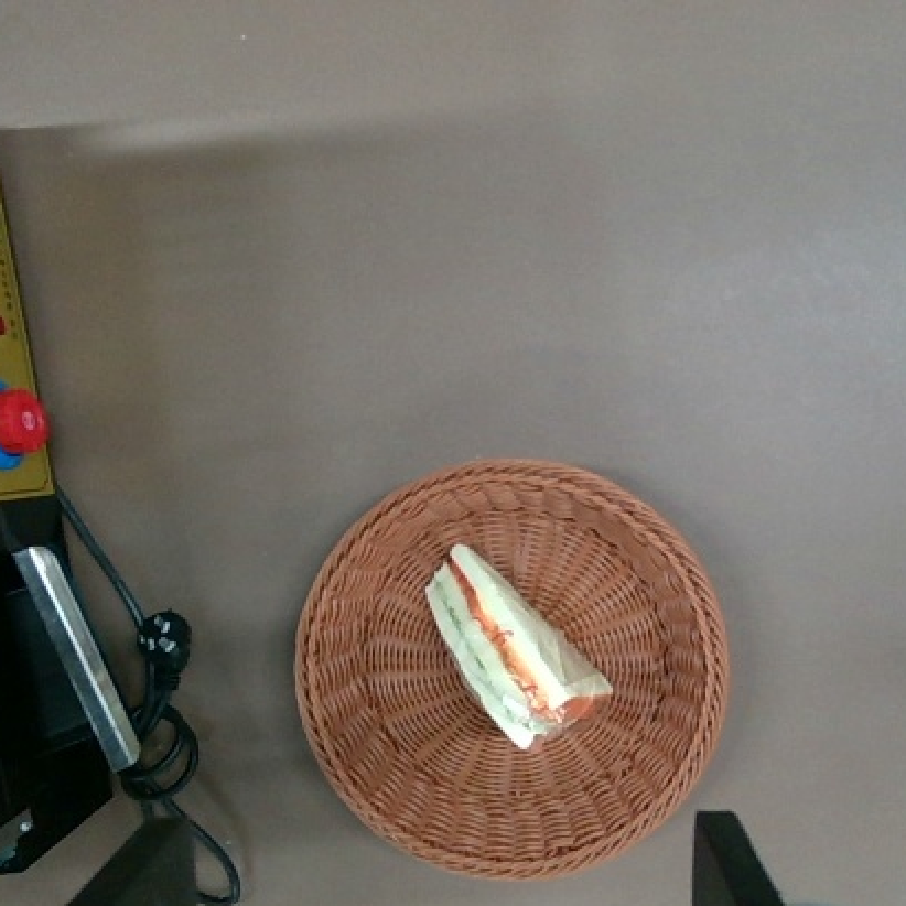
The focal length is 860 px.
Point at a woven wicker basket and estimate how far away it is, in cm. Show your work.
Position in the image: (419, 761)
Endpoints: (296, 670), (726, 670)
Apparent size = 726 - 296 = 430 px
Actual size: about 29.0 cm
Distance = focal length * actual size / apparent size = 860 * 29.0 / 430 = 58.0 cm
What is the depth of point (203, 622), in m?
0.631
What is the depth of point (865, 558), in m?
0.626
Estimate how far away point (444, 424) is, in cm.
61.3
